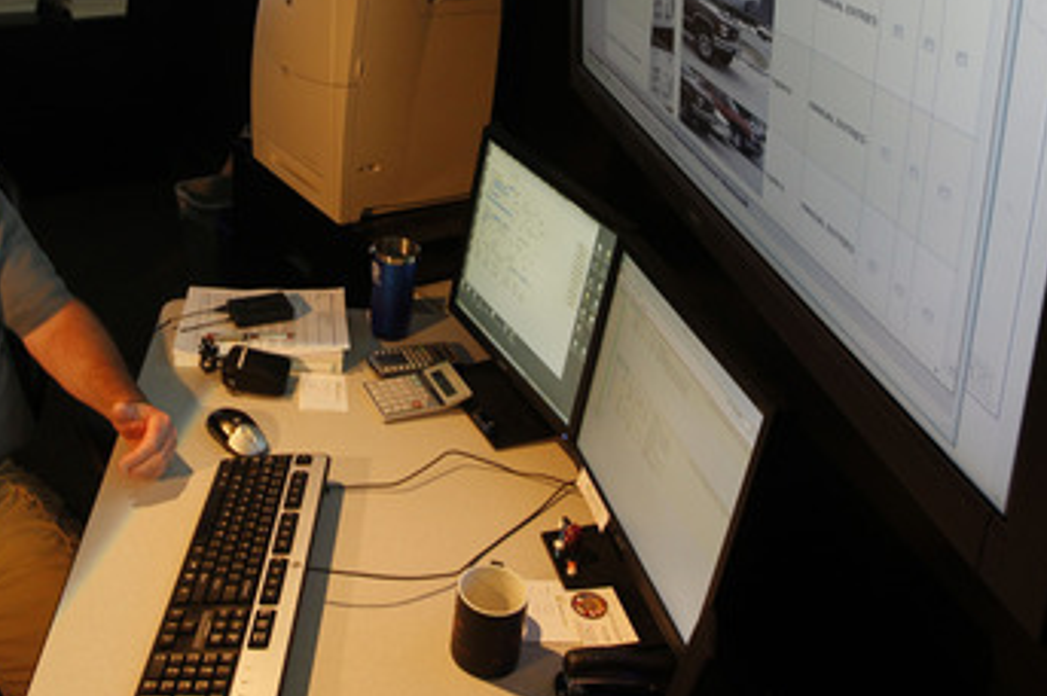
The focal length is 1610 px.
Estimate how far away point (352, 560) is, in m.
1.970
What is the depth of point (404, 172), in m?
2.860
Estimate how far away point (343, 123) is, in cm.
274.5
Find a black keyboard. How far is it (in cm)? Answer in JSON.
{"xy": [236, 599], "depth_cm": 186.4}
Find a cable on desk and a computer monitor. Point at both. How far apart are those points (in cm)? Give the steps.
Cable on desk: pixel (465, 566), depth ≈ 196.1 cm
Computer monitor: pixel (666, 447), depth ≈ 178.7 cm
Difference in the image plane ≈ 26.9 cm
Depth difference = 196.1 - 178.7 = 17.4 cm
Distance = √(difference in the image plane² + depth difference²) = √(26.9² + 17.4²) = 32.0 cm
